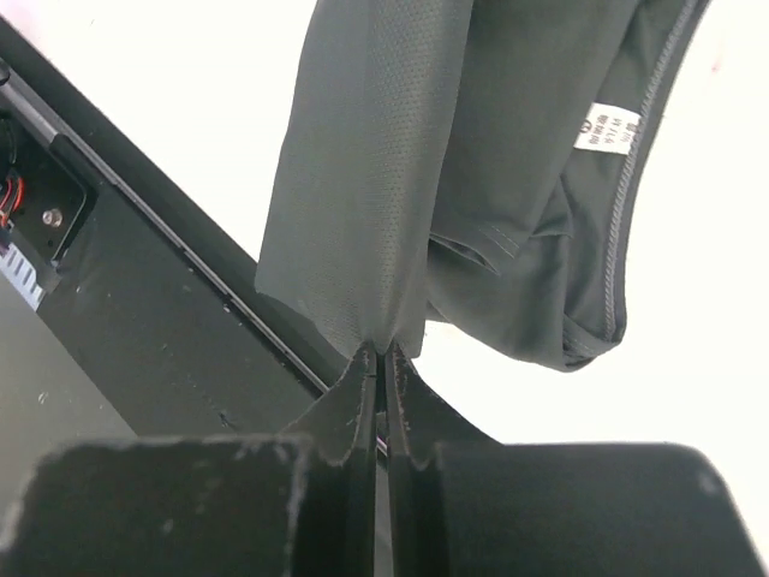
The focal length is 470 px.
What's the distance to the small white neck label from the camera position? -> 24cm
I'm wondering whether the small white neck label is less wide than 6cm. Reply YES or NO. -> YES
